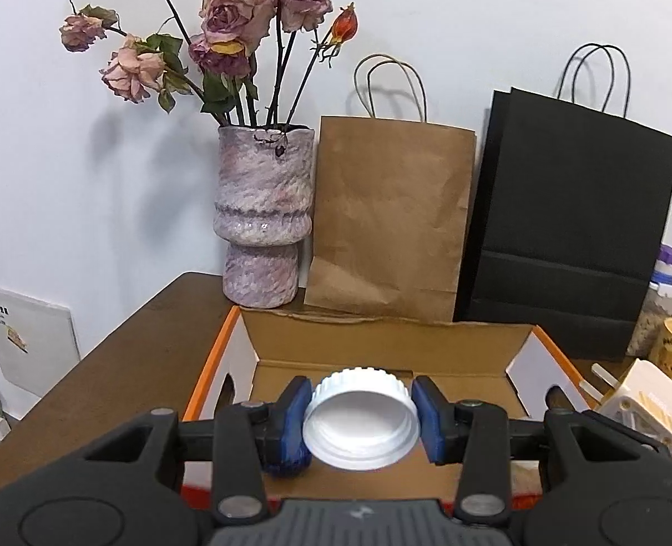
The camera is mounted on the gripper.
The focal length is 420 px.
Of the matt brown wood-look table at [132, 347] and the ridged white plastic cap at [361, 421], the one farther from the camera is the matt brown wood-look table.
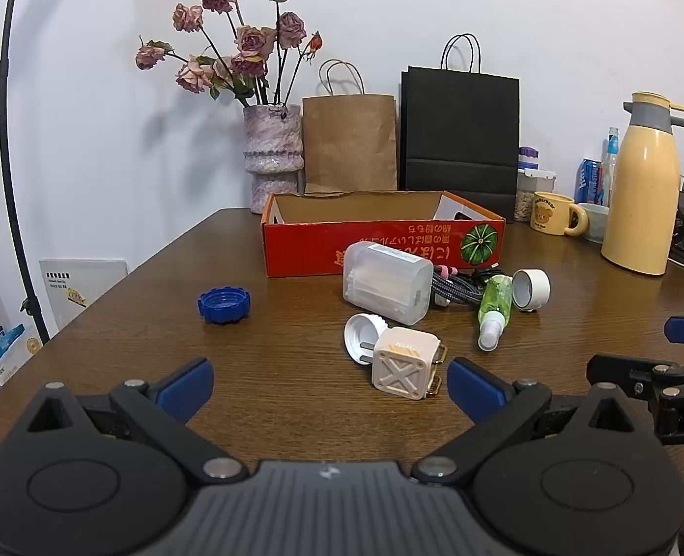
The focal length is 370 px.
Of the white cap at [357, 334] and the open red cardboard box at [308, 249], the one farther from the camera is the open red cardboard box.
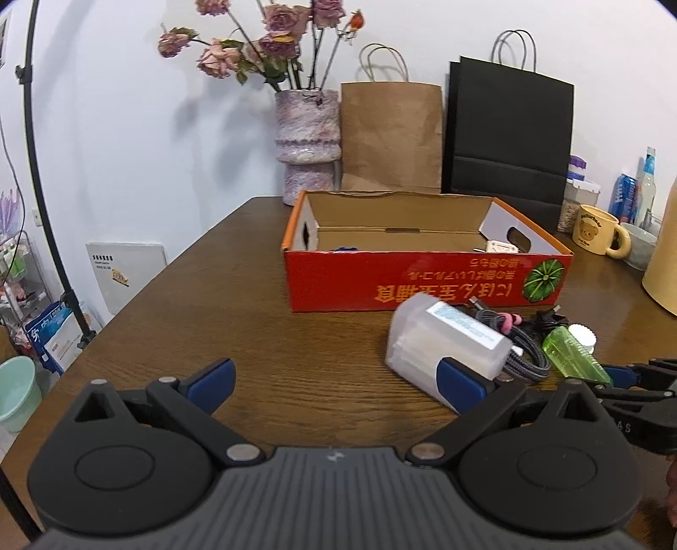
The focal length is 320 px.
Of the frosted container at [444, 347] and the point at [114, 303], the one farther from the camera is the point at [114, 303].
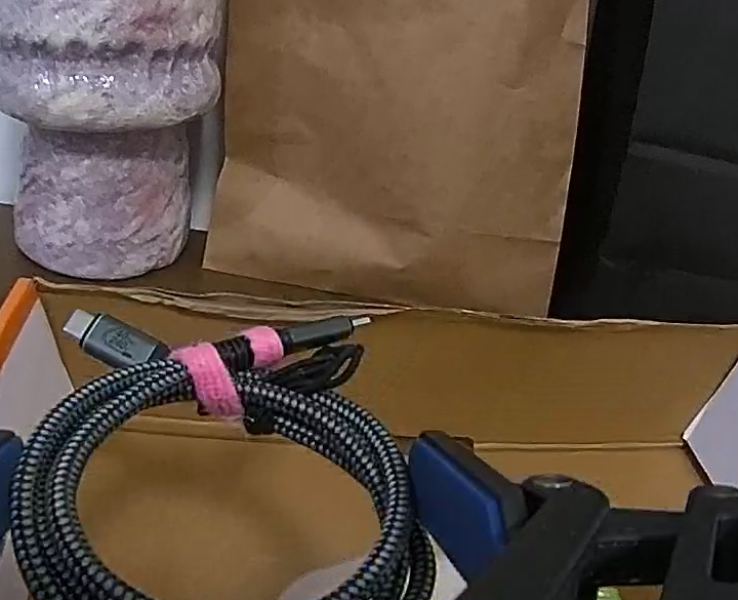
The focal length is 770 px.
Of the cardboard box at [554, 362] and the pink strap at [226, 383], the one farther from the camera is the cardboard box.
